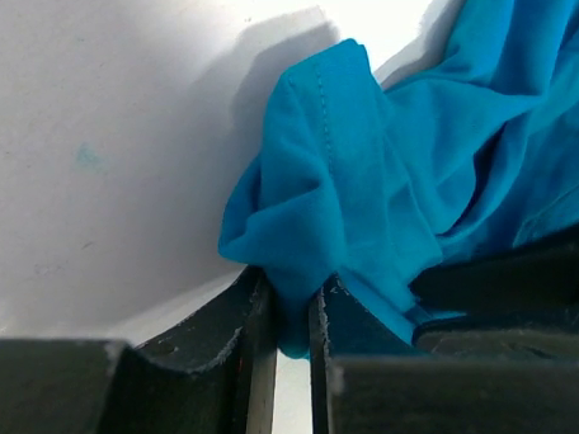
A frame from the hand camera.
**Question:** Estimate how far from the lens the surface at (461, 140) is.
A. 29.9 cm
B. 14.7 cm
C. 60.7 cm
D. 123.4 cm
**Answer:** B. 14.7 cm

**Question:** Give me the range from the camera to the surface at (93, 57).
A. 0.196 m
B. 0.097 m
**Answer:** B. 0.097 m

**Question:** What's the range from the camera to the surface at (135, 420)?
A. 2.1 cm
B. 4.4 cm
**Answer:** B. 4.4 cm

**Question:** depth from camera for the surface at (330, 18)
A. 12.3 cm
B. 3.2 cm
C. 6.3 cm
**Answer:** A. 12.3 cm

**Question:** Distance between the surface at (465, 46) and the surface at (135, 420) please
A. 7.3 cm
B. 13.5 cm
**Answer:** B. 13.5 cm

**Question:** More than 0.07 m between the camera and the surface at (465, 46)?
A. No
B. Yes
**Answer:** B. Yes

